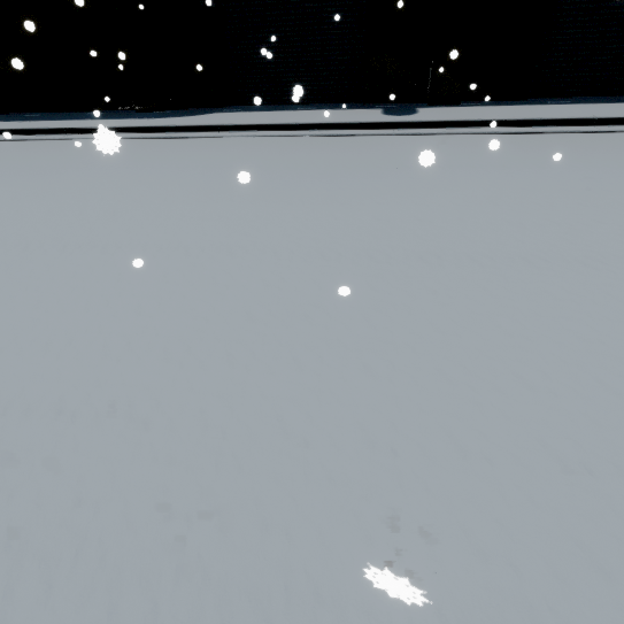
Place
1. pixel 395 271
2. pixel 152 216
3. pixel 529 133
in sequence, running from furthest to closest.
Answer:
pixel 529 133
pixel 152 216
pixel 395 271

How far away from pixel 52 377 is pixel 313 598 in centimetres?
291

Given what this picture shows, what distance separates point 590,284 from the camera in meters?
4.06

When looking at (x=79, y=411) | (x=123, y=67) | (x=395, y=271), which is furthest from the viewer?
(x=123, y=67)

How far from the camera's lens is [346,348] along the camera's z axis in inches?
137

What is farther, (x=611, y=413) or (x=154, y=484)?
(x=611, y=413)

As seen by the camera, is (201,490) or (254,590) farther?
(201,490)

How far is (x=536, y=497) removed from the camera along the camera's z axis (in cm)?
234

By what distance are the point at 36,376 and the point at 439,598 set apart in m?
3.64

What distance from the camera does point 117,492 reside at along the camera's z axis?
99.8 inches

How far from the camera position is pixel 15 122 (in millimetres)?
12476

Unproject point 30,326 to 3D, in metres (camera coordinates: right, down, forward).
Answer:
(-3.04, 0.15, 4.03)

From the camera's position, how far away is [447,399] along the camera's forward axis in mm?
2967

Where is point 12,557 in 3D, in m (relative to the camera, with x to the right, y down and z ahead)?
(-1.79, 1.47, 2.27)

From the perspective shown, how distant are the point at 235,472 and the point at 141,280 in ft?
9.74

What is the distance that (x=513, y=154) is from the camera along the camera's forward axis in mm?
7881

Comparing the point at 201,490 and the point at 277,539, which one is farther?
the point at 201,490

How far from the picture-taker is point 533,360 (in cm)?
323

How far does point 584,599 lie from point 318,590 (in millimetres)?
1388

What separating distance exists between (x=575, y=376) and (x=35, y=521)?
4.12 metres

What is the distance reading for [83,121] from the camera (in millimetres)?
12058

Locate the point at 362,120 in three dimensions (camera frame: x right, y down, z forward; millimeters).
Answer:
(1403, -5293, 9968)

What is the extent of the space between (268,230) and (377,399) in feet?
11.2
